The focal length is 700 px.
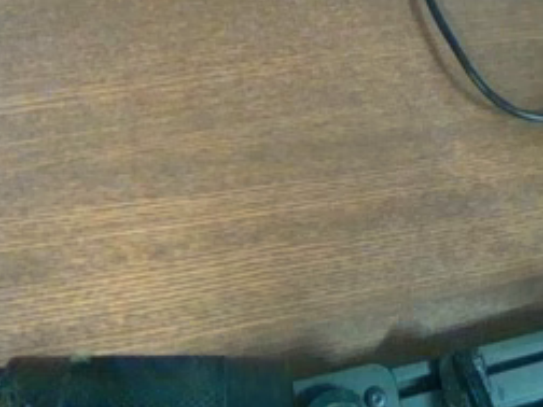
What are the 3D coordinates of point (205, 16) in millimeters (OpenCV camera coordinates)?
(-32, -95, 357)

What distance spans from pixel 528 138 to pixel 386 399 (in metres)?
0.159

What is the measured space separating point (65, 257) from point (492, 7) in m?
0.257

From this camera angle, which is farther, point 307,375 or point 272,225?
point 272,225

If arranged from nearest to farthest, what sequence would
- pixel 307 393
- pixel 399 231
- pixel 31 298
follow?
1. pixel 307 393
2. pixel 31 298
3. pixel 399 231

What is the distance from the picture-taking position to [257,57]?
35.4 cm

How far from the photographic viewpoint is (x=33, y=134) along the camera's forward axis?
333 mm

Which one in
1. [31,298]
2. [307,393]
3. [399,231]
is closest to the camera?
[307,393]

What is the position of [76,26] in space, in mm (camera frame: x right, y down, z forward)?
(-93, -86, 348)

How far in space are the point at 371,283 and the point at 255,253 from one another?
57 millimetres

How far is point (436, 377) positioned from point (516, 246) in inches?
3.33

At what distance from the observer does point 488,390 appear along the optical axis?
296 millimetres

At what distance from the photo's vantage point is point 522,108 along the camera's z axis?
360 millimetres

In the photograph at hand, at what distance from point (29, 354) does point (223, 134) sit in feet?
0.416

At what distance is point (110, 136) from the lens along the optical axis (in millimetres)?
336

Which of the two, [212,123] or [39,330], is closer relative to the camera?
[39,330]

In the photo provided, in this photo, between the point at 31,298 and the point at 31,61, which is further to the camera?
the point at 31,61

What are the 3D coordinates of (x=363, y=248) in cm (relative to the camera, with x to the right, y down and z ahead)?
(4.5, 2.1, 33.5)

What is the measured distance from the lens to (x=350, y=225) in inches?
13.29

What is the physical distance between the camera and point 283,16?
36.1cm

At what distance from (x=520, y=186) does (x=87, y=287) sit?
8.47 inches

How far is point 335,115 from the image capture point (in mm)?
351

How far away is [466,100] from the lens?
0.361 metres
